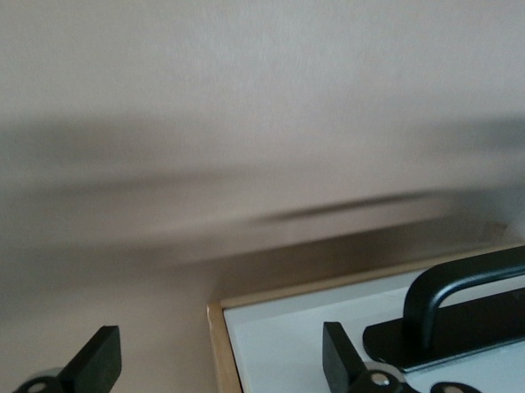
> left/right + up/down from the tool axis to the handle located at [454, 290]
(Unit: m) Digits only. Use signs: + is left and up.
-0.145, 0.000
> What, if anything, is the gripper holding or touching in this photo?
The gripper does not appear to be holding anything, as its fingers are apart with no object clearly gripped between them.
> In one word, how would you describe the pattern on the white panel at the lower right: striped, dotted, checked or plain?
Plain
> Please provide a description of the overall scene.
The view shows a plain, pale beige-grey surface crossed by soft, blurred shadows or reflections. At the lower right is a white panel with a light brown wooden edge, to which a black handle is attached. Two black gripper fingers are visible along the bottom of the image.
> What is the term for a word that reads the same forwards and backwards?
A palindrome
